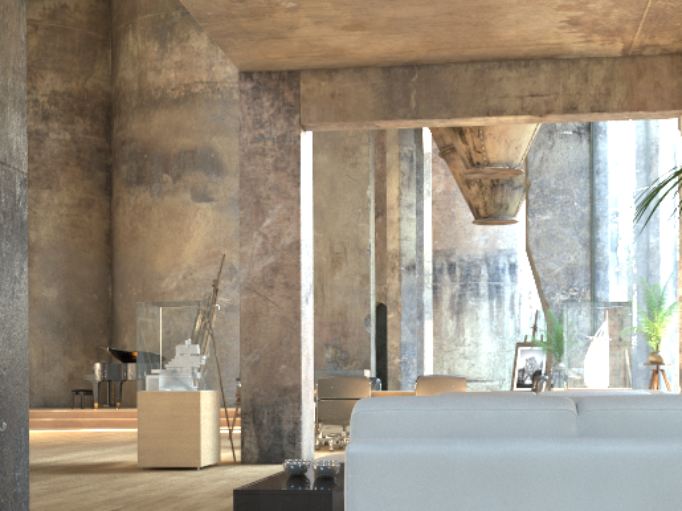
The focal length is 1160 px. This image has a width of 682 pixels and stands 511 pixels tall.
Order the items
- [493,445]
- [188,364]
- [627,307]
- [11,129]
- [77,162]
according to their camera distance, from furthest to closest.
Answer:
[627,307] → [77,162] → [188,364] → [11,129] → [493,445]

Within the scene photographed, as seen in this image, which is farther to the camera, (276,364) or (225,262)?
(225,262)

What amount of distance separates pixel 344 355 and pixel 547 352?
10.6 feet

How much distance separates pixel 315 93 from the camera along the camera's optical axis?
11596 mm

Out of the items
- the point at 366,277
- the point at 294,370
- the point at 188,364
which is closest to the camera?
the point at 294,370

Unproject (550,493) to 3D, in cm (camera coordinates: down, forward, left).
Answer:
(51, 247, -45)

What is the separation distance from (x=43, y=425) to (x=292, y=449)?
13.0 meters

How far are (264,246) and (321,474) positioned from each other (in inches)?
273

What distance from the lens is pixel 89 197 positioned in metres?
27.2

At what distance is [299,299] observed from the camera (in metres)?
11.4

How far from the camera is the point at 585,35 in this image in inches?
416

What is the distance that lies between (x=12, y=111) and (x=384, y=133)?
21.1m

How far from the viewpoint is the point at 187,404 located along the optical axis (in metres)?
10.5

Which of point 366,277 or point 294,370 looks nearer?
point 294,370

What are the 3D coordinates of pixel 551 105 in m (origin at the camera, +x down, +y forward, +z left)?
(-1.41, 11.26, -2.00)

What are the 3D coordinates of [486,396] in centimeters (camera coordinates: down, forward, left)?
(33, 270, -34)

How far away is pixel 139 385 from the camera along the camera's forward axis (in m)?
40.5

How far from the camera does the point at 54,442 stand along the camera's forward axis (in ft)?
52.9

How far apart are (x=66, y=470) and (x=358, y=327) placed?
8.29 m

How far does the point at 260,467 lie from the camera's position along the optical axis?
10.7 meters

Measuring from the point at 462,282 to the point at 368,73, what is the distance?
13.5m

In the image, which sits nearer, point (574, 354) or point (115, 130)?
point (115, 130)

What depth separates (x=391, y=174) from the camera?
17.7 meters
